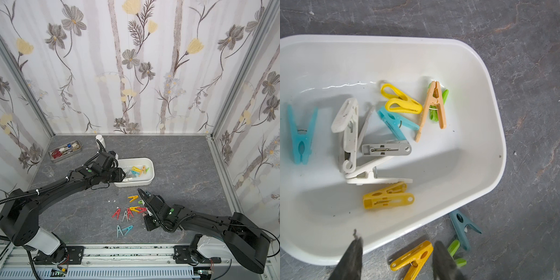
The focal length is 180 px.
[INFO] jaw alignment to the white storage box at column 315, row 69: left by 7.5 cm / up by 7.1 cm
[INFO] the white storage box at column 315, row 69 forward distance from tips along the gripper's axis: 11.8 cm
